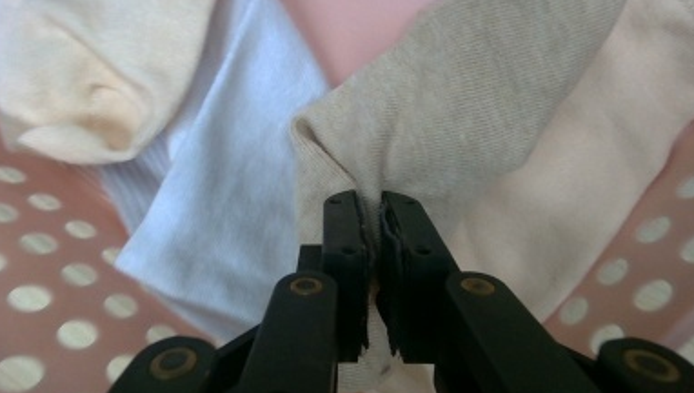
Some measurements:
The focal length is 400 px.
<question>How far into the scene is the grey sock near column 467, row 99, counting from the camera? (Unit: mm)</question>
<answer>It's about 81 mm away.</answer>
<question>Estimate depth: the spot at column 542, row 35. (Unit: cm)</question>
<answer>Close to 7.9 cm.</answer>
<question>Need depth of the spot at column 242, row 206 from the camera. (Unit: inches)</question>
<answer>Its depth is about 4.4 in.</answer>
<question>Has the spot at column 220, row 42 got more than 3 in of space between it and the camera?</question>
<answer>Yes</answer>
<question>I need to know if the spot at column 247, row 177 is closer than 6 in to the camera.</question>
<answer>Yes</answer>
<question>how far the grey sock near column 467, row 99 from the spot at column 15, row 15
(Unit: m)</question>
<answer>I'd say 0.135 m.</answer>
